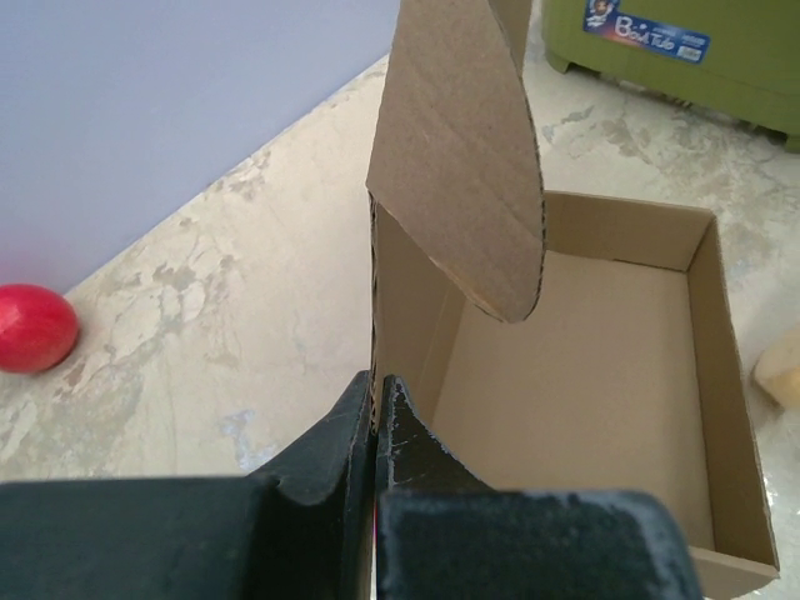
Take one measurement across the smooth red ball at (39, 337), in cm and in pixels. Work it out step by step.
Physical size: about 7.3 cm
Edges: (39, 286), (39, 370)
Size in the image = 370 - 286 = 84 px
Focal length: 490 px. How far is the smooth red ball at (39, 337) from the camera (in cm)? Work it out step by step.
Distance = focal length * physical size / size in the image = 490 * 7.3 / 84 = 42.6 cm
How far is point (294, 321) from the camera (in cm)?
43.8
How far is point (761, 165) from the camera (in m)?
0.46
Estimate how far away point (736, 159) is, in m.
0.47
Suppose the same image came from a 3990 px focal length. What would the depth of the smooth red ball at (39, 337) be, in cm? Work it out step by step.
Distance = focal length * physical size / size in the image = 3990 * 7.3 / 84 = 346.8 cm
